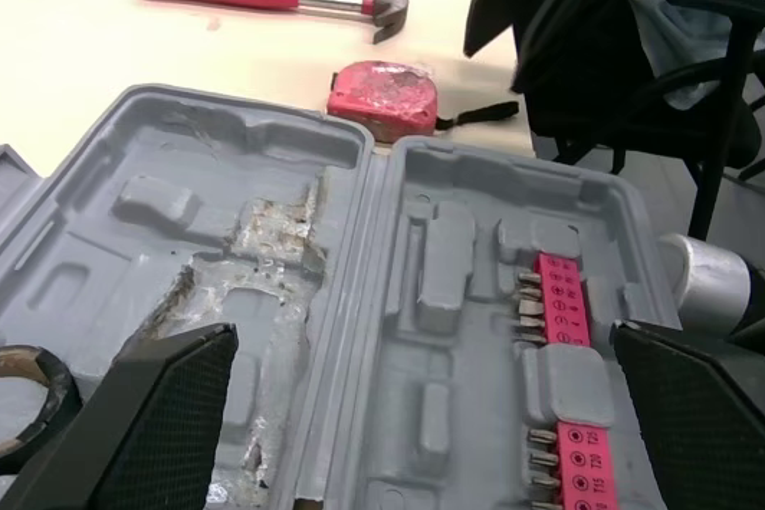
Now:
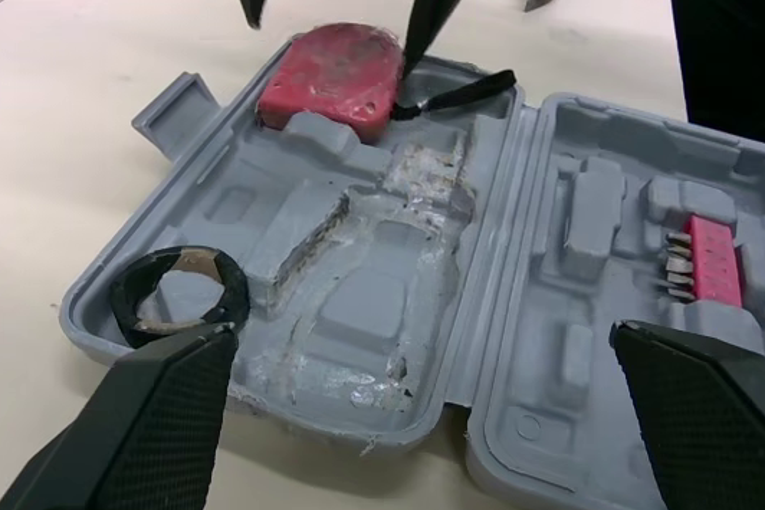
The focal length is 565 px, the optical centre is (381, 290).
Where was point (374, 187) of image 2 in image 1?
[221, 253]
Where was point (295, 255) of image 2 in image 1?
[131, 344]
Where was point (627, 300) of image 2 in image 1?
[487, 348]
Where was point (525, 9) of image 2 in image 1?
[373, 41]
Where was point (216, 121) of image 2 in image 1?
[37, 194]
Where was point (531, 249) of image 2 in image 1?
[382, 310]
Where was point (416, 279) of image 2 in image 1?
[268, 353]
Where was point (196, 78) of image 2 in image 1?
[5, 149]
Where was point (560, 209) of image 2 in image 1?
[413, 259]
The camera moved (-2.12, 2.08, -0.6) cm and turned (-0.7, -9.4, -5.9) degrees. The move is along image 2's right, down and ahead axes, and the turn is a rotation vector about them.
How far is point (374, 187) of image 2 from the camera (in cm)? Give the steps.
In image 1: (221, 253)
Lens distortion: small
With the camera's turn undone = (221, 253) rotated by (0.7, 9.4, 5.9) degrees = (322, 236)
Disparity in x = 322 - 374 = -52 px
Pixels from centre = 322 - 381 = -59 px
Depth = (focal length * move right - pixels from centre * move ahead) / disparity = (565 * (-2.12) - (-59) * (-0.6)) / (-52) = (-1197.8 - 35.4) / (-52) = -1233.2 / (-52) = 23.7 cm
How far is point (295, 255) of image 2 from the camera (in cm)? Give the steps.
In image 1: (131, 344)
Lens distortion: small
With the camera's turn undone = (131, 344) rotated by (0.7, 9.4, 5.9) degrees = (232, 314)
Disparity in x = 232 - 295 = -63 px
Pixels from centre = 232 - 381 = -149 px
Depth = (focal length * move right - pixels from centre * move ahead) / disparity = (565 * (-2.12) - (-149) * (-0.6)) / (-63) = (-1197.8 - 89.4) / (-63) = -1287.2 / (-63) = 20.4 cm
